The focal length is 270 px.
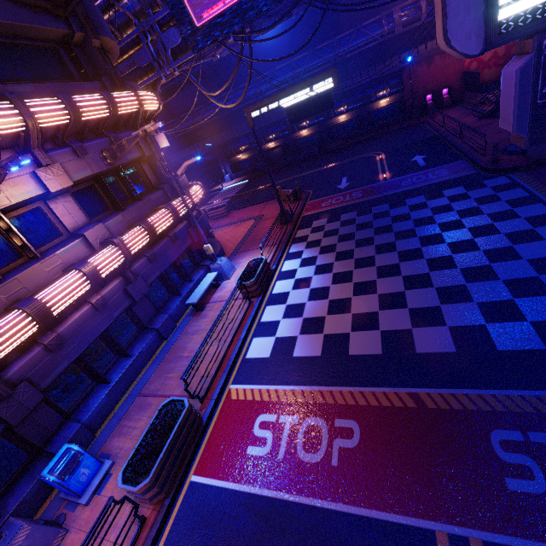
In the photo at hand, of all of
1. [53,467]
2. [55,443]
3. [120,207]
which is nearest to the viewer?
[53,467]

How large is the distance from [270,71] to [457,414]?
3817cm

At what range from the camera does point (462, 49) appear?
78.4 inches

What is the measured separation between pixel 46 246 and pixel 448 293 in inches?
524

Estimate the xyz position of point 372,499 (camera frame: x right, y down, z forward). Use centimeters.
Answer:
(193, 440, 531)

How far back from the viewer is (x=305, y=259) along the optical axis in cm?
1407

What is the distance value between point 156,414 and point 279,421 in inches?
137

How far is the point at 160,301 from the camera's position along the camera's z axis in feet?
43.5

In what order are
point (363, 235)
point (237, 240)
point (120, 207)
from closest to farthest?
1. point (120, 207)
2. point (363, 235)
3. point (237, 240)

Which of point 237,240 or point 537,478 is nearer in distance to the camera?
point 537,478

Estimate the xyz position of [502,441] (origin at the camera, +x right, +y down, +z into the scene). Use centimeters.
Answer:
(447, 329, 533)

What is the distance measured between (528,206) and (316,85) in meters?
11.1

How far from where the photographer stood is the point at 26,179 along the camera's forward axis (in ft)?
27.5

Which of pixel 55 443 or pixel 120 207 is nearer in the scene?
pixel 55 443

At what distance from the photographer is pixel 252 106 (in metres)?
15.4

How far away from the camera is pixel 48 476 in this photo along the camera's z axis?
6859mm

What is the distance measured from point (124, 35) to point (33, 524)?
23364 mm

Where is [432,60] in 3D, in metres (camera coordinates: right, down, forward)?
(17.22, -22.94, 29.55)

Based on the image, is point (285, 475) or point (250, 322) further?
point (250, 322)

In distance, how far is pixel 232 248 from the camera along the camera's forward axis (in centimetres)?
1856

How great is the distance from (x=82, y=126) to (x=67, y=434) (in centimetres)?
1051

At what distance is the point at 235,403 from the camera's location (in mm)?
8297

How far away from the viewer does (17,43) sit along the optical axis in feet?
30.5
